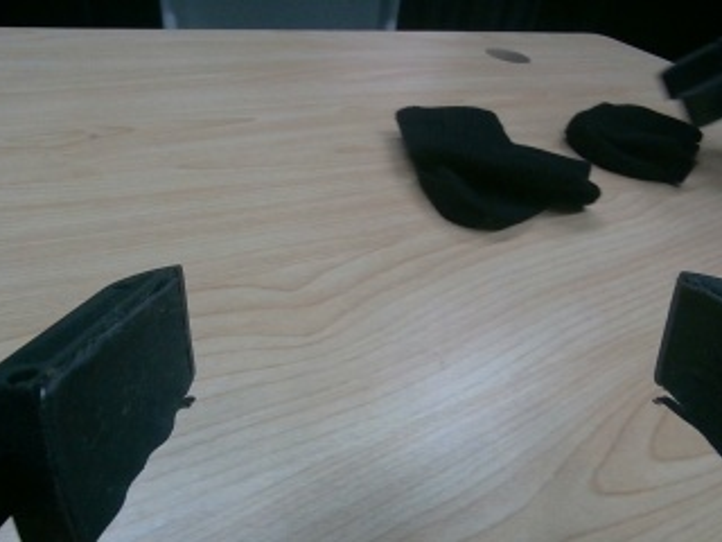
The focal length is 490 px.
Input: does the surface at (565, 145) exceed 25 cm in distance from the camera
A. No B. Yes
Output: B.
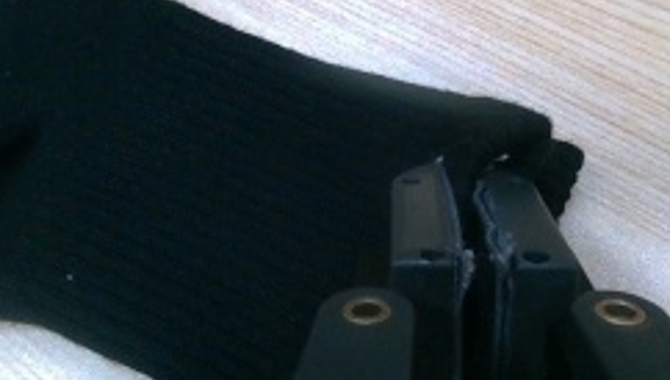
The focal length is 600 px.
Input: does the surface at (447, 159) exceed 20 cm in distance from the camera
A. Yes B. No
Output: B.
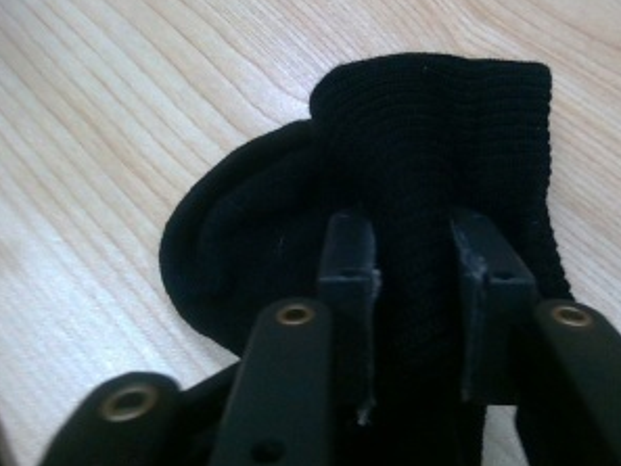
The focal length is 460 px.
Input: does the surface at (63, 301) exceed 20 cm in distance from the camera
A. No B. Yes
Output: A.
